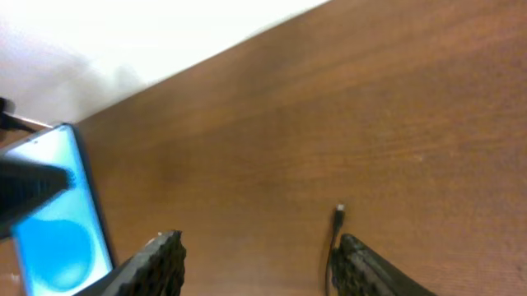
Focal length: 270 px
the phone left-right relation to gripper: left
